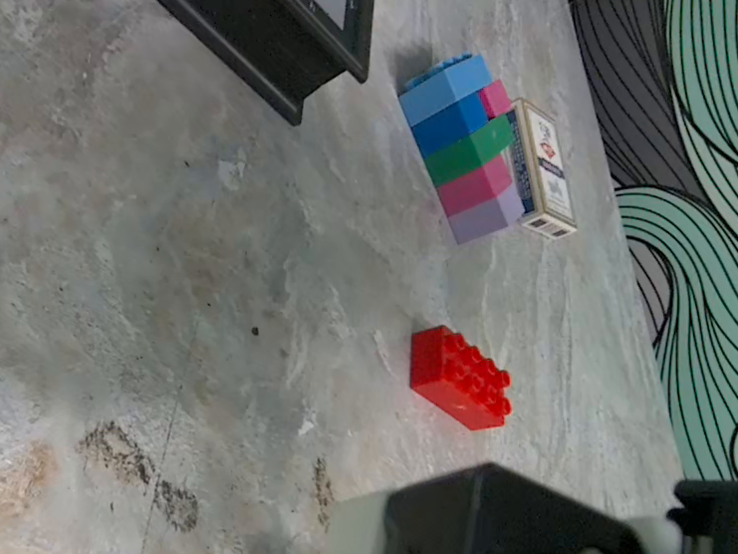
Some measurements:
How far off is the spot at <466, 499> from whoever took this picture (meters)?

0.127 m

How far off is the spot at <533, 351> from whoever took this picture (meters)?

0.528 m

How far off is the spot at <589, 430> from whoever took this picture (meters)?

0.573 m

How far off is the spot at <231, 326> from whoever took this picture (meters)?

0.281 m

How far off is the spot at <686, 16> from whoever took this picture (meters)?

0.847 m

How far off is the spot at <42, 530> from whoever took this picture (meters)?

0.183 m

